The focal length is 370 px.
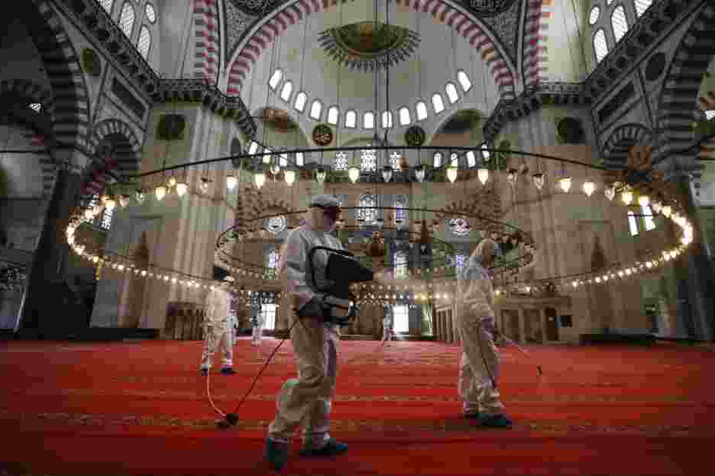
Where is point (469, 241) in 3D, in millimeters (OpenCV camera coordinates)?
(6674, 217, 21610)

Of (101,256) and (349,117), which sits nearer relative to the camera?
(101,256)

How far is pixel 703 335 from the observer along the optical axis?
880 centimetres

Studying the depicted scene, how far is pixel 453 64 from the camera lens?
789 inches

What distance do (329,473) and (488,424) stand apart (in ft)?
4.25

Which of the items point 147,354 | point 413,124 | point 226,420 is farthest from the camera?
point 413,124

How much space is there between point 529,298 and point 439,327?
5.16m

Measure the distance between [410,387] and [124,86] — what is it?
13789mm

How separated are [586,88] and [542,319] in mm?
8601

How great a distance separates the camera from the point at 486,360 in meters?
2.62

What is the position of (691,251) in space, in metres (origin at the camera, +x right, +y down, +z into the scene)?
(8.47, 0.34, 9.19)

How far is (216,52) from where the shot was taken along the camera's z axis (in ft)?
47.2

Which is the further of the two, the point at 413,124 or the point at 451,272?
the point at 413,124

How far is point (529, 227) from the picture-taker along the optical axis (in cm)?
1378

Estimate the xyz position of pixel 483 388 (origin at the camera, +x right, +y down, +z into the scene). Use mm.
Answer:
(877, 1045, 2540)

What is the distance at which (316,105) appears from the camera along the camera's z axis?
21.9 metres

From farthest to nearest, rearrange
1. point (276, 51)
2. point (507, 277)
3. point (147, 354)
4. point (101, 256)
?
point (276, 51), point (507, 277), point (101, 256), point (147, 354)

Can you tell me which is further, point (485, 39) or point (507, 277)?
point (485, 39)

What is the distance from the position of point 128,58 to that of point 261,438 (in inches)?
561

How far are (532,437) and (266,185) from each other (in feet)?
63.9

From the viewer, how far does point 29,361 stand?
5411mm

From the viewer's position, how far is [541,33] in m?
13.9

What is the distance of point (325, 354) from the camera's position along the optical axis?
1.93m
